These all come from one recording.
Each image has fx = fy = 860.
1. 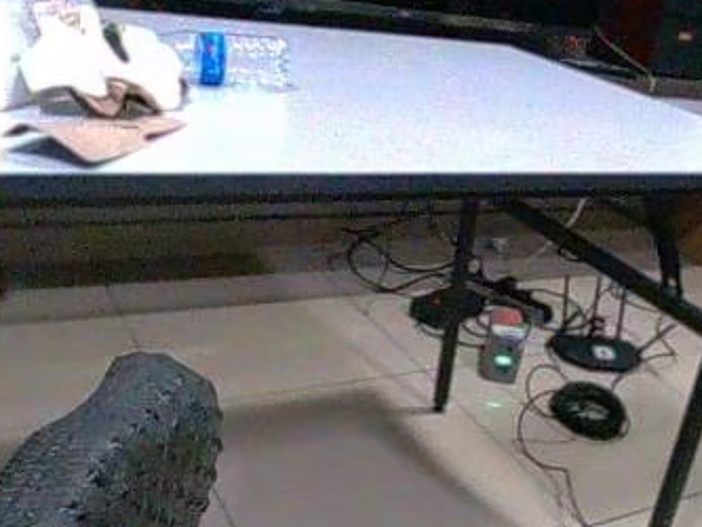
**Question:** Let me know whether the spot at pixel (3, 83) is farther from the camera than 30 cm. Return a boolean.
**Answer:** True

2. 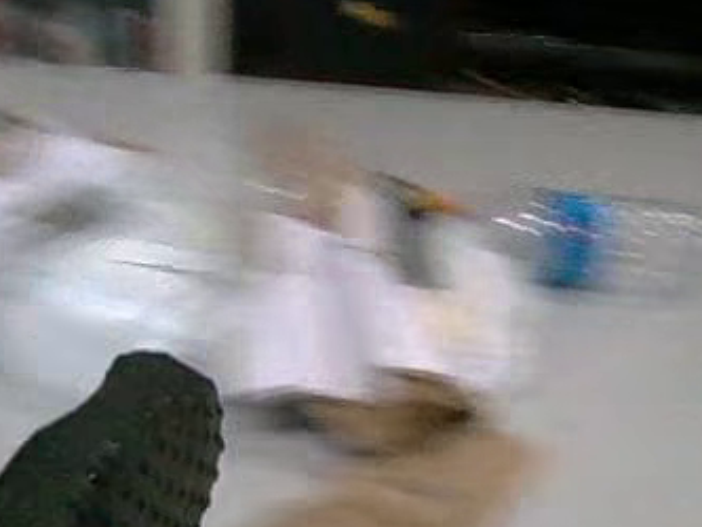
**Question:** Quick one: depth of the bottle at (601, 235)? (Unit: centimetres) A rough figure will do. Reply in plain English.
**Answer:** The distance from the camera to the bottle at (601, 235) is 44 cm.

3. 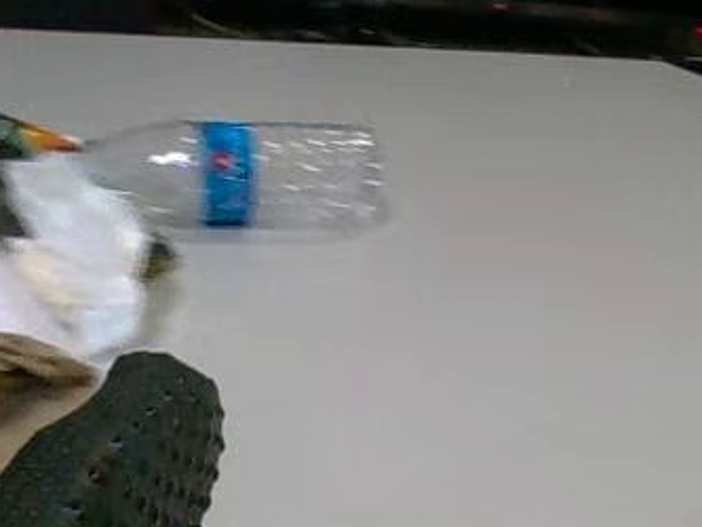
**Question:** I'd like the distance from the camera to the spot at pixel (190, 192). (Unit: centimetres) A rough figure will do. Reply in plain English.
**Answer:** The picture puts the spot at pixel (190, 192) at a depth of 41 cm.

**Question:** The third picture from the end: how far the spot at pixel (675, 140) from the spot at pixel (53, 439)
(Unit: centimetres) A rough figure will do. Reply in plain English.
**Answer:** A string stretched from the spot at pixel (675, 140) to the spot at pixel (53, 439) would measure 95 cm.

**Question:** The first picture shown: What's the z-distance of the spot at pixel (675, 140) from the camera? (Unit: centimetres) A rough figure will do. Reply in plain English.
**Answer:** The z-distance from the camera to the spot at pixel (675, 140) is 93 cm.

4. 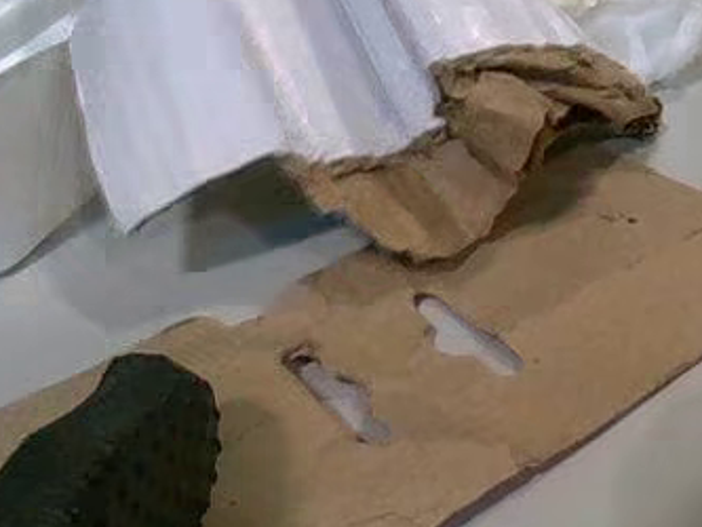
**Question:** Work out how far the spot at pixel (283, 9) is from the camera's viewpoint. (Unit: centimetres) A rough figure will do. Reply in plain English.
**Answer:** From the viewpoint of this photo, the spot at pixel (283, 9) is 14 cm away.

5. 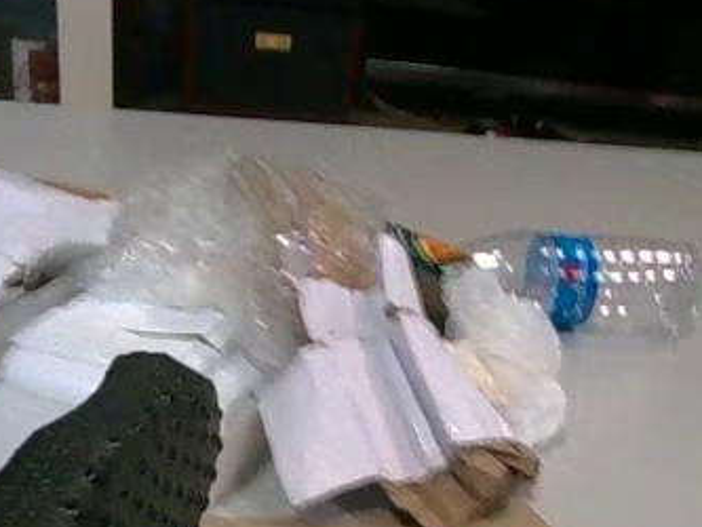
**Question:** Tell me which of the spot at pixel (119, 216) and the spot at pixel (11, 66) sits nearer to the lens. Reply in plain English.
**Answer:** In the comparison between the spot at pixel (119, 216) and the spot at pixel (11, 66), the closer to the camera is the spot at pixel (119, 216).

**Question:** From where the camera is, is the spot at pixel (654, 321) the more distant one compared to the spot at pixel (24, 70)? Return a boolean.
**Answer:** False

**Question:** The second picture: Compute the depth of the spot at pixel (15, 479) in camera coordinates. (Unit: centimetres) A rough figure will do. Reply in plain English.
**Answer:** The scene depth at the spot at pixel (15, 479) is 7 cm.

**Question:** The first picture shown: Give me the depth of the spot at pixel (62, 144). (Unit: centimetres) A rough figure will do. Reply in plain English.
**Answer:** Relative to the camera, the spot at pixel (62, 144) sits at a depth of 57 cm.

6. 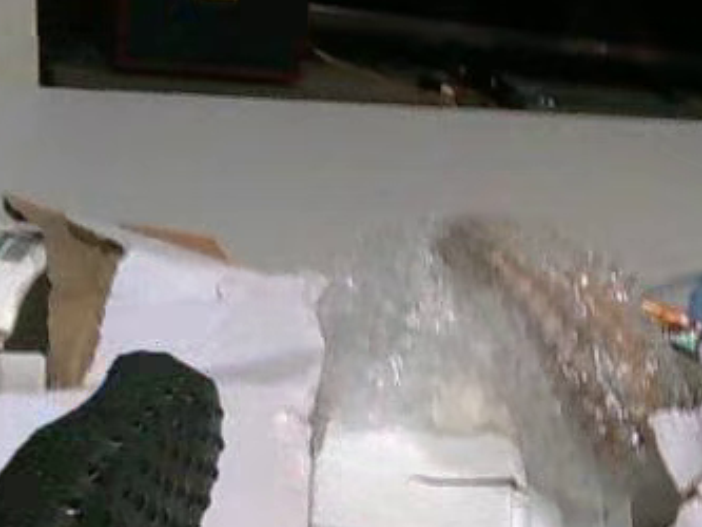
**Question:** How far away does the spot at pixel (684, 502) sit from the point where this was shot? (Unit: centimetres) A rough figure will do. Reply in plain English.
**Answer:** The scene depth at the spot at pixel (684, 502) is 22 cm.

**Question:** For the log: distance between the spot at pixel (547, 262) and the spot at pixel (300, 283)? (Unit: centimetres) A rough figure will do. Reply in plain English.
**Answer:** The Euclidean distance from the spot at pixel (547, 262) to the spot at pixel (300, 283) measures 9 cm.

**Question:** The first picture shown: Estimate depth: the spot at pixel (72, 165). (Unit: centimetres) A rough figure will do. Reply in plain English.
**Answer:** Relative to the camera, the spot at pixel (72, 165) sits at a depth of 57 cm.

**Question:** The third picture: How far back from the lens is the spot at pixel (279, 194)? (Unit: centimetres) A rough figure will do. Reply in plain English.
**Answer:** The scene depth at the spot at pixel (279, 194) is 42 cm.

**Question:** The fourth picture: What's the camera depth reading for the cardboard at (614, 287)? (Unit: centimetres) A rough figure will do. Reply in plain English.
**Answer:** The cardboard at (614, 287) sits 12 cm from the camera.

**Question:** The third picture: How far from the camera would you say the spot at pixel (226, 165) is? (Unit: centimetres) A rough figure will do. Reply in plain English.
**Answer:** The spot at pixel (226, 165) sits 41 cm from the camera.

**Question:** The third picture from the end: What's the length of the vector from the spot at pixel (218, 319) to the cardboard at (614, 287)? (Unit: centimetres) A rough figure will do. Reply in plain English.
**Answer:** The cardboard at (614, 287) lies at a distance from the spot at pixel (218, 319) of about 6 cm.

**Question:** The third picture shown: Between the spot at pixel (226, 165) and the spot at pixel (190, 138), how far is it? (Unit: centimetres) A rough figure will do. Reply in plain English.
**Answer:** A straight line from the spot at pixel (190, 138) to the spot at pixel (226, 165) would be 2 cm long.

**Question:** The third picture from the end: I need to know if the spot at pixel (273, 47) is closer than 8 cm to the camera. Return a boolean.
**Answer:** False

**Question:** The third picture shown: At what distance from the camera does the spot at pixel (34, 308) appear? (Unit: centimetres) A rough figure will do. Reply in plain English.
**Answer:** Along the camera's viewing axis, the spot at pixel (34, 308) is 28 cm out.

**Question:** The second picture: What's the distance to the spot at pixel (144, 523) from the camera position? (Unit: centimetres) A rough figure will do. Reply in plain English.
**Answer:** The spot at pixel (144, 523) appears at a camera distance of 8 cm.

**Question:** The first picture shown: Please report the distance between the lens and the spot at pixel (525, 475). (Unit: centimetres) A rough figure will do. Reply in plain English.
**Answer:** The camera sees the spot at pixel (525, 475) at a depth of 147 cm.

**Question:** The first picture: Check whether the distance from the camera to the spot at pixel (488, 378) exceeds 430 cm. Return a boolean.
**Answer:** False

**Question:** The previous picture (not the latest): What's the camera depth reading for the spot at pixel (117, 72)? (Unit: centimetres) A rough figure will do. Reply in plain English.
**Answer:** The z-distance from the camera to the spot at pixel (117, 72) is 115 cm.

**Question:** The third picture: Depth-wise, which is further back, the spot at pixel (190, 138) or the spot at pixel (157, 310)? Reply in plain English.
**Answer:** Given the spot at pixel (190, 138) and the spot at pixel (157, 310), the farther one from the lens is the spot at pixel (190, 138).

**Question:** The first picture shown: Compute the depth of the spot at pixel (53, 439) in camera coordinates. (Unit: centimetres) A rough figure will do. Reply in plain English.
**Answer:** Seen from the camera, the spot at pixel (53, 439) lies at a depth of 8 cm.

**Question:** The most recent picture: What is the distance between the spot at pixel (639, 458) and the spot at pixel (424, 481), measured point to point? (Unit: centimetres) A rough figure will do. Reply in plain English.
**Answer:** From the spot at pixel (639, 458) to the spot at pixel (424, 481) it is 6 cm.

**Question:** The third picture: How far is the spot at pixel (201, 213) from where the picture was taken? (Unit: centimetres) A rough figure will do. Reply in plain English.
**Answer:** The spot at pixel (201, 213) is at a depth of 42 cm.

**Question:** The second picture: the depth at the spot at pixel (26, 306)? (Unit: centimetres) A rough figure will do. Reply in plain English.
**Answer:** The distance between the lens and the spot at pixel (26, 306) is 34 cm.

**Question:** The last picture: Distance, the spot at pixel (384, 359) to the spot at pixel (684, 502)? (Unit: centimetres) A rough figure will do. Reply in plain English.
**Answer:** The 3D distance between the spot at pixel (384, 359) and the spot at pixel (684, 502) comes to 10 cm.

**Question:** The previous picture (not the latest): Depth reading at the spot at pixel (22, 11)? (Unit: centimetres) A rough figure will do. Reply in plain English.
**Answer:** The depth of the spot at pixel (22, 11) is 109 cm.

